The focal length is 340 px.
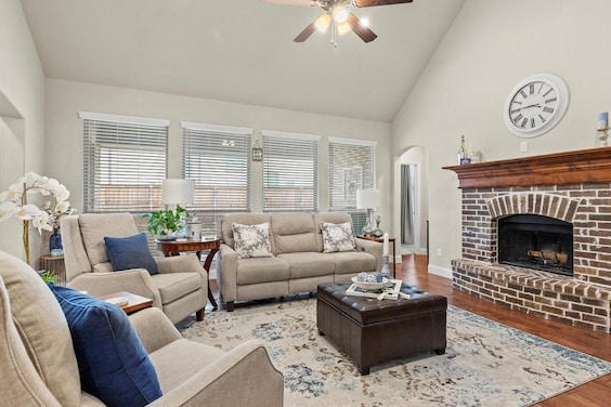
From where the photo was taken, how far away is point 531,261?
413 centimetres

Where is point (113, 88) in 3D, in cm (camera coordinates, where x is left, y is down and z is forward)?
(259, -156, 471)

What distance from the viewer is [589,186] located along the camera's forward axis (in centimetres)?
333

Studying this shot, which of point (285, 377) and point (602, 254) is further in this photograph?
point (602, 254)

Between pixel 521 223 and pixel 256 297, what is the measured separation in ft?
10.9

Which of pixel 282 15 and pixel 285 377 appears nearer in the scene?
pixel 285 377

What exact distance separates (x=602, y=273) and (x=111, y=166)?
5.85m

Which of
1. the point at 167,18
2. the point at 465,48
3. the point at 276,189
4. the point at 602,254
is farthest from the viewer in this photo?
the point at 276,189

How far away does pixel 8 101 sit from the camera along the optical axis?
3.13 meters

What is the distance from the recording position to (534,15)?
154 inches

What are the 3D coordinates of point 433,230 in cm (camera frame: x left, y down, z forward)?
(-204, 42, 539)

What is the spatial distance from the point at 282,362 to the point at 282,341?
0.34 meters

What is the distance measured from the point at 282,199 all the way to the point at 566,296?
3.96 m

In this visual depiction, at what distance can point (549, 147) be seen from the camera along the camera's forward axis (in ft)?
12.5

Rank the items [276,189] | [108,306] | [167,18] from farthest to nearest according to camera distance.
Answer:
1. [276,189]
2. [167,18]
3. [108,306]

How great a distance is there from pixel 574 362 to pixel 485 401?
997 mm

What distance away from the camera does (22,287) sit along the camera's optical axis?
86 cm

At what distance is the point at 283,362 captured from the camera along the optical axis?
8.39ft

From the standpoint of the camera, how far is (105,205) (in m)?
4.75

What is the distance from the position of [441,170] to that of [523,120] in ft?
4.61

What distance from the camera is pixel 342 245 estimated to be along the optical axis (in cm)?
453

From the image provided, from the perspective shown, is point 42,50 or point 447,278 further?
point 447,278

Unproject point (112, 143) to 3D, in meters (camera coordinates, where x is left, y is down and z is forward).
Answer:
(2.63, -0.82, 4.77)
